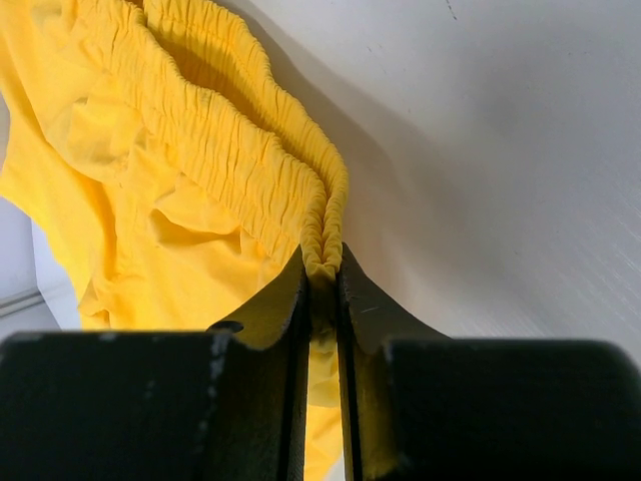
How far away does the surface at column 590, row 258 sit from the point where this was shot?

15.2 centimetres.

Identify the one closer to the camera: the surface at column 225, row 141 or the surface at column 615, row 257.

The surface at column 615, row 257.

I want to know how far the surface at column 439, row 87 is from the camera.

17.7 centimetres.

